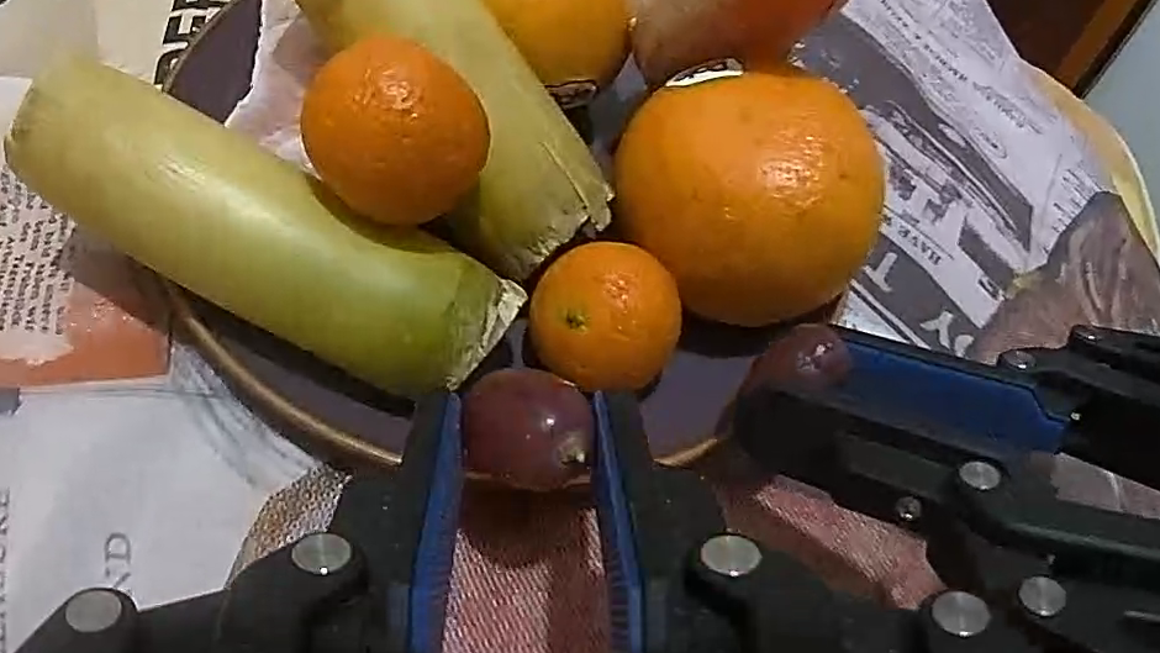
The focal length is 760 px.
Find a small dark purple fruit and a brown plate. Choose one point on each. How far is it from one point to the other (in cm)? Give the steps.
Small dark purple fruit: at (527, 422), depth ≈ 11.4 cm
Brown plate: at (300, 394), depth ≈ 14.8 cm
Offset in the image plane ≈ 4.7 cm
Depth offset = 14.8 - 11.4 = 3.4 cm
Straight-line distance = √(offset in the image plane² + depth offset²) = √(4.7² + 3.4²) = 5.8 cm
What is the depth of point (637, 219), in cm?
17.3
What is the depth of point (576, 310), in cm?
15.8
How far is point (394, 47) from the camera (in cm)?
13.7
